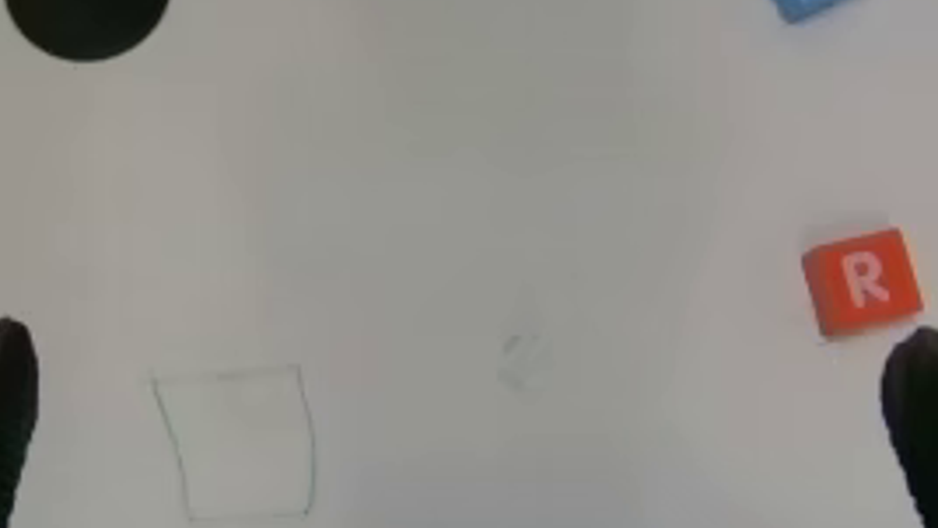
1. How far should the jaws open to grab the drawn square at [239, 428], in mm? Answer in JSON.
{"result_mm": 46}
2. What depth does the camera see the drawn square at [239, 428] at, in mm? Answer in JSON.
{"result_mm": 377}
